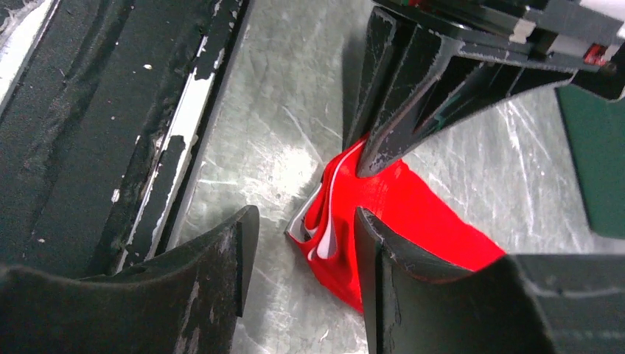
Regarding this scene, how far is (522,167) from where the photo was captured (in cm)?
30.4

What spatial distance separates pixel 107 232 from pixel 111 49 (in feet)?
0.235

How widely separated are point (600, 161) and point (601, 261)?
42.1 centimetres

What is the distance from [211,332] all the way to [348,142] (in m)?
0.120

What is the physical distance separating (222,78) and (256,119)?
0.024m

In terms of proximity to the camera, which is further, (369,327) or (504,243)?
(504,243)

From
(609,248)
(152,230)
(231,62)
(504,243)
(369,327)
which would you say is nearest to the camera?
(369,327)

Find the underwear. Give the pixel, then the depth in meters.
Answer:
(332, 228), 0.161 meters

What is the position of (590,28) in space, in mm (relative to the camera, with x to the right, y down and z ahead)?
(109, -59, 127)

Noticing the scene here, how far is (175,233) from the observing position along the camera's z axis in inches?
5.35

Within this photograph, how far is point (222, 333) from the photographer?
97 millimetres

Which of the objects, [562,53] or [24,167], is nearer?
[24,167]

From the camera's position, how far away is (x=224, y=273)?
0.323ft

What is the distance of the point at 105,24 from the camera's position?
12.4 centimetres

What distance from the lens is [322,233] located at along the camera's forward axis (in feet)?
0.521

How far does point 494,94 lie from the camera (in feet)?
0.538

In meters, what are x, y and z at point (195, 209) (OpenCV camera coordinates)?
(-0.054, 0.015, 0.141)

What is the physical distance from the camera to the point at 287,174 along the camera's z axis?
16.6 cm
